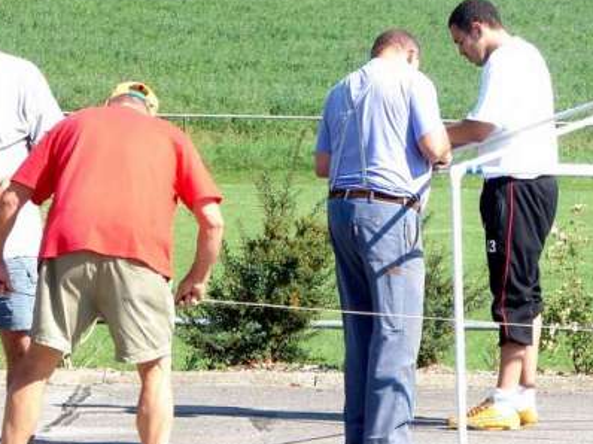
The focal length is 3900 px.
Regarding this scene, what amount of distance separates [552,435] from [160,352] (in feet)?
16.4

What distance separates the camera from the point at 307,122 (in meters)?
73.3

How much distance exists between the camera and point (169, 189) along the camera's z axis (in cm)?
1388

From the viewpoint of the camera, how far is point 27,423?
1411 centimetres

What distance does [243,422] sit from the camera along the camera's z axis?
778 inches

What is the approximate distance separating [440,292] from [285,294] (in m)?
1.04

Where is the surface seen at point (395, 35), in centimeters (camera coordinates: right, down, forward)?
(43, -82, 1709)

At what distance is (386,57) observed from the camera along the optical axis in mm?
17024

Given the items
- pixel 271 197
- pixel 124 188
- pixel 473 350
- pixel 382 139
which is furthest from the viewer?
pixel 473 350

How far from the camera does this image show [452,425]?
19134 millimetres

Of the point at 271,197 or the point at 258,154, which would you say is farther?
the point at 258,154

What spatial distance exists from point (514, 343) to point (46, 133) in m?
4.93

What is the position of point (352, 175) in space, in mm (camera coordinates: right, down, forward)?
(242, -203, 16878)

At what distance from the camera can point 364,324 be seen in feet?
55.9

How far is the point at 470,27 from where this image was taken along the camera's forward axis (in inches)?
720

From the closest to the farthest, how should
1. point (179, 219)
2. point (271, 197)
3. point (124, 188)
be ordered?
point (124, 188)
point (271, 197)
point (179, 219)

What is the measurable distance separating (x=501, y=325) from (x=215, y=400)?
148 inches

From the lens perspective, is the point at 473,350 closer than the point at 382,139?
No

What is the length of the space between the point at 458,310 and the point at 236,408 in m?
5.01

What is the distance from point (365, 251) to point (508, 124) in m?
1.44

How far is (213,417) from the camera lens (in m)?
20.0

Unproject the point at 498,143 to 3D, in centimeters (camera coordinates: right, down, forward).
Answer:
(88, -34, 1705)

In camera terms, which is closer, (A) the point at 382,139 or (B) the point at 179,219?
(A) the point at 382,139
